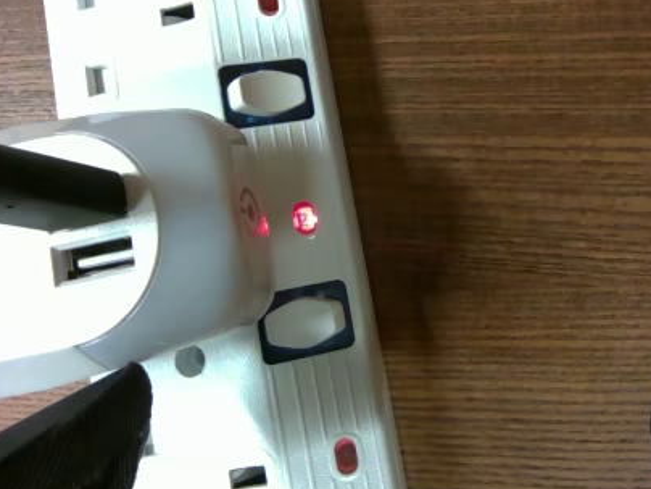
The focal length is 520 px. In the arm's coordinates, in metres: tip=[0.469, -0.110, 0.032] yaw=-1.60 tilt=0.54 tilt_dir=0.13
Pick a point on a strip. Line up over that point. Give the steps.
Strip: pixel (321, 397)
Where the gripper would land: (416, 355)
Error right in the image: about -0.020 m
Error up in the image: about -0.007 m
Image right, in the arm's axes = (cos(yaw), sin(yaw)) = (cos(-1.60), sin(-1.60)) = (-0.029, -1.000)
Image up, in the arm's axes = (-sin(yaw), cos(yaw)) = (1.000, -0.029)
Move = error right * image right + error up * image up = -0.020 * (-0.029, -1.000) + (-0.007) * (1.000, -0.029) = (-0.006, 0.020) m
Goal = tip + move = (0.469, -0.110) + (-0.006, 0.020) = (0.463, -0.090) m
Distance to move = sqrt((-0.006)^2 + 0.020^2) = 0.021 m
Already lined up (within 0.02 m)? 0.021 >= 0.02, so no
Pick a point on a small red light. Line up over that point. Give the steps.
Small red light: pixel (305, 217)
Where the gripper would land: (416, 355)
Error right in the image: about -0.025 m
Error up in the image: about 0.033 m
Image right, in the arm's axes = (cos(yaw), sin(yaw)) = (cos(-1.60), sin(-1.60)) = (-0.029, -1.000)
Image up, in the arm's axes = (-sin(yaw), cos(yaw)) = (1.000, -0.029)
Move = error right * image right + error up * image up = -0.025 * (-0.029, -1.000) + 0.033 * (1.000, -0.029) = (0.034, 0.024) m
Goal = tip + move = (0.469, -0.110) + (0.034, 0.024) = (0.503, -0.086) m
Distance to move = sqrt(0.034^2 + 0.024^2) = 0.042 m
Already lined up (within 0.02 m)? 0.042 >= 0.02, so no
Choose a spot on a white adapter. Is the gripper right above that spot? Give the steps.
White adapter: pixel (70, 263)
Where the gripper would land: (416, 355)
Error right in the image: about -0.056 m
Error up in the image: about 0.022 m
Image right, in the arm's axes = (cos(yaw), sin(yaw)) = (cos(-1.60), sin(-1.60)) = (-0.029, -1.000)
Image up, in the arm's axes = (-sin(yaw), cos(yaw)) = (1.000, -0.029)
Move = error right * image right + error up * image up = -0.056 * (-0.029, -1.000) + 0.022 * (1.000, -0.029) = (0.024, 0.055) m
Goal = tip + move = (0.469, -0.110) + (0.024, 0.055) = (0.493, -0.055) m
Distance to move = sqrt(0.024^2 + 0.055^2) = 0.060 m
Lined up (within 0.02 m)? 0.060 >= 0.02, so no
